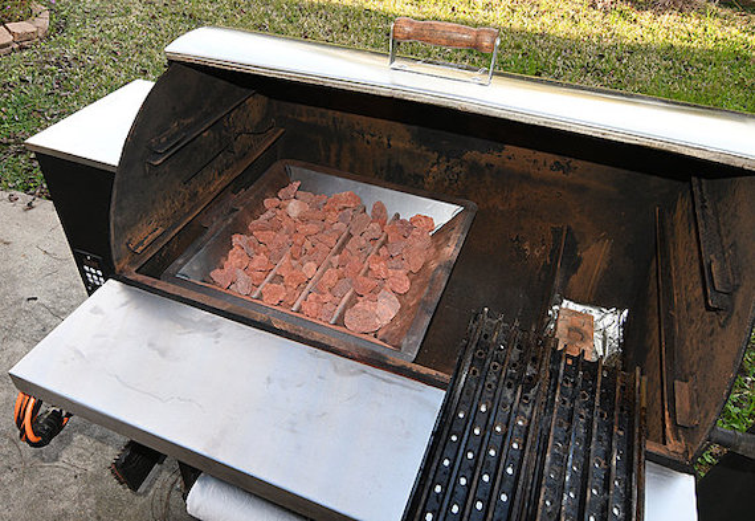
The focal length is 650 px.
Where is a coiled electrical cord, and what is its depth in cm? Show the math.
Pixel: (37, 422)
Opposite edges: (15, 407), (58, 432)
Apparent span = sqrt((58 - 15)**2 + (432 - 407)**2) = 50 px
Real span ~ 8.0 cm
Distance from the camera = focal length * real span / apparent span = 650 * 8.0 / 50 = 104.0 cm
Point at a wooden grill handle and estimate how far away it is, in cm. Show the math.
Pixel: (445, 35)
Opposite edges: (394, 27), (497, 39)
Apparent span = sqrt((497 - 394)**2 + (39 - 27)**2) = 104 px
Real span ~ 16.5 cm
Distance from the camera = focal length * real span / apparent span = 650 * 16.5 / 104 = 103.1 cm
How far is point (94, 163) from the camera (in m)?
1.125
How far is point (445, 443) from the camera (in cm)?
79.8
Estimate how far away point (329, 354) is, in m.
0.917
